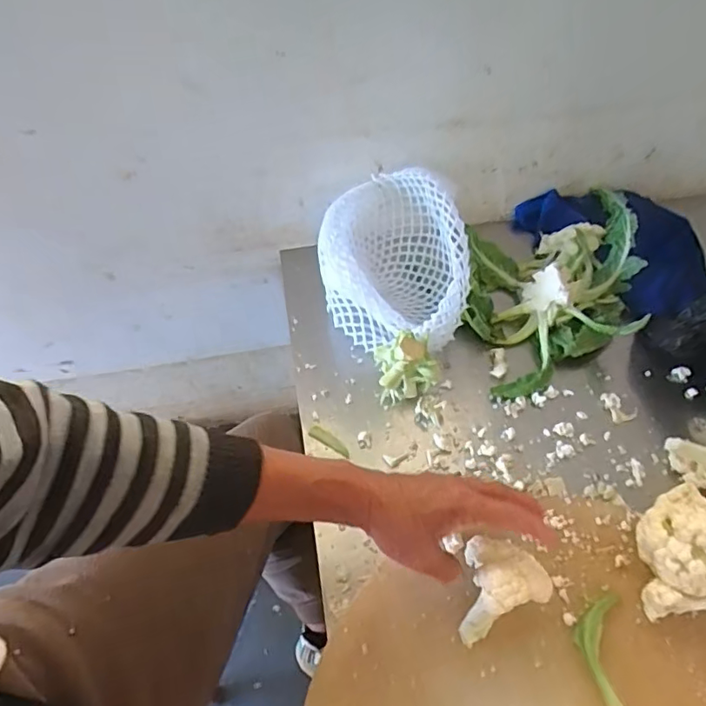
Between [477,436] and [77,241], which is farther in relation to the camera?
[77,241]

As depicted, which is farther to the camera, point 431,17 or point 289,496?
point 431,17

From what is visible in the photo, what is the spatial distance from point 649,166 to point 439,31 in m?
0.40

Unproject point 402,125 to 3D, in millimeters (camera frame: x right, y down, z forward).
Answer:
(61, -282, 660)

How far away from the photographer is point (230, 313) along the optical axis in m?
0.85

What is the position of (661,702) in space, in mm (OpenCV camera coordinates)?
(226, 257, 390)

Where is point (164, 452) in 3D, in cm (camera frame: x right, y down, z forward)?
(-10.9, 5.8, 30.9)

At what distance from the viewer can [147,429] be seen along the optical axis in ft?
1.03

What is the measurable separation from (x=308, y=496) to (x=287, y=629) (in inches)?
24.15

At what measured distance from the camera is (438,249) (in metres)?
0.66

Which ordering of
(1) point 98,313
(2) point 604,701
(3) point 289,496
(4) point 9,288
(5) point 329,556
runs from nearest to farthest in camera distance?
(3) point 289,496 → (2) point 604,701 → (5) point 329,556 → (4) point 9,288 → (1) point 98,313

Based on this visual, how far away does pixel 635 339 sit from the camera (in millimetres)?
633

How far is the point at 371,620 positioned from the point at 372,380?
0.858 ft

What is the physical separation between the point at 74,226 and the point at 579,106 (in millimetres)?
664

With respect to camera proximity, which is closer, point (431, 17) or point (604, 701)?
point (604, 701)

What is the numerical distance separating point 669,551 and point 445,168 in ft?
1.73

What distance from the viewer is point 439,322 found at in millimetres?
590

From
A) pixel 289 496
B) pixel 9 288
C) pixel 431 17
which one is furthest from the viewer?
pixel 9 288

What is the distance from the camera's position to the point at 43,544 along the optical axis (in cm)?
28.8

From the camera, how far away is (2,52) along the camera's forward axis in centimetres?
41.8

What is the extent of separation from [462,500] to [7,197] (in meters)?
0.58

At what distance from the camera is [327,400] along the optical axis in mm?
603

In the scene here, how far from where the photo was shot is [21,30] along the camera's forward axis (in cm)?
38.6
